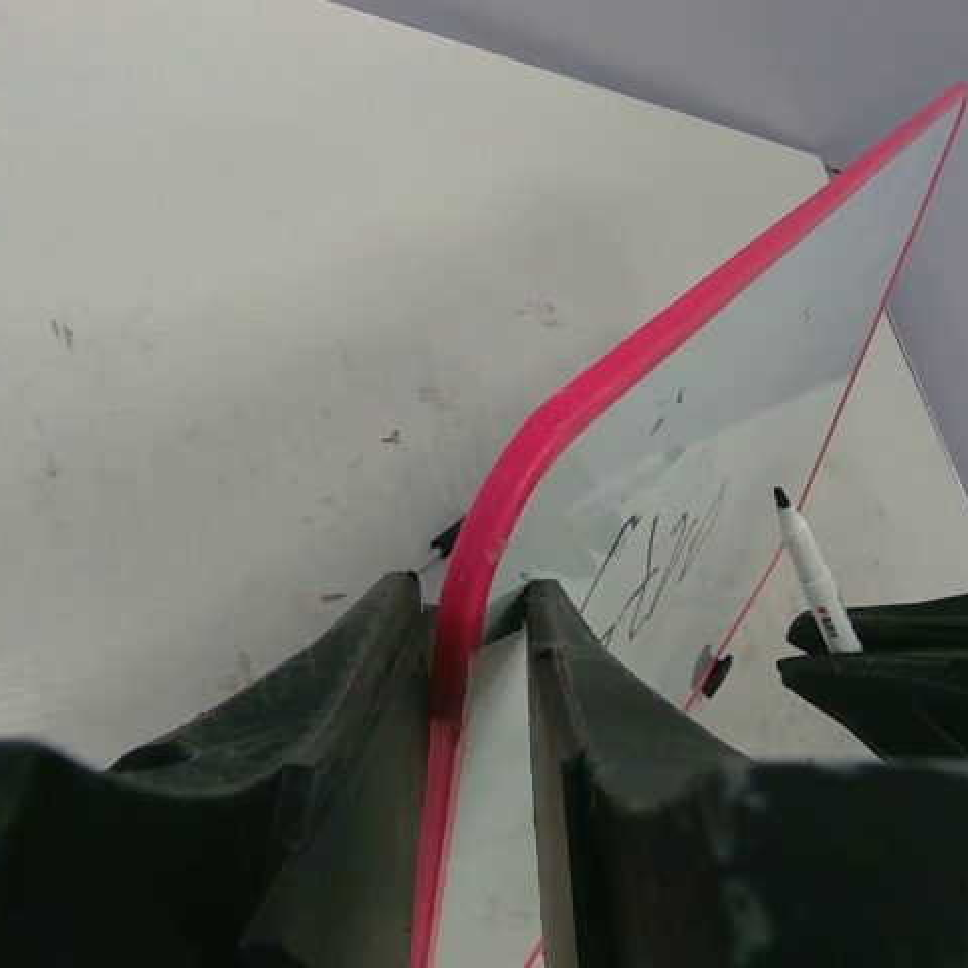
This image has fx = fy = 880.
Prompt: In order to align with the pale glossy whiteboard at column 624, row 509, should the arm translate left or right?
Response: Right

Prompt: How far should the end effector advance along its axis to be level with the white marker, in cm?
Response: About 8.1 centimetres

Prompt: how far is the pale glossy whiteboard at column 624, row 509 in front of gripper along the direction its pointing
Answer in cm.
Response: About 2.7 centimetres

